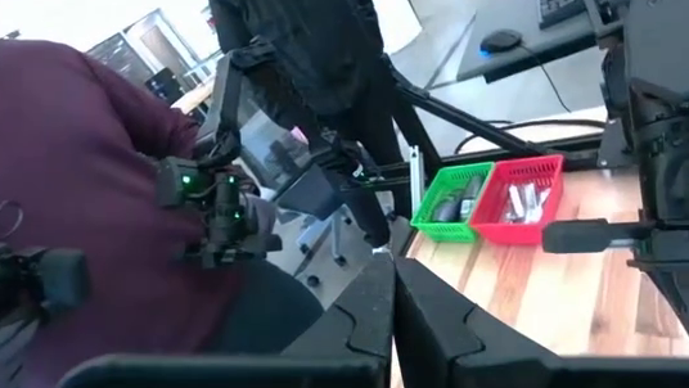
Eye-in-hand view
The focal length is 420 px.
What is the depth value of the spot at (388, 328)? 7 cm
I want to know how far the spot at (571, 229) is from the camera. 25 cm
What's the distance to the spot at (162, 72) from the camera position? 428 cm
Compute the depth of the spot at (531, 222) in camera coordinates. 58 cm
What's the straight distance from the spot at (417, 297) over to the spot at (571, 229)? 21 cm
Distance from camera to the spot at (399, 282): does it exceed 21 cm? No
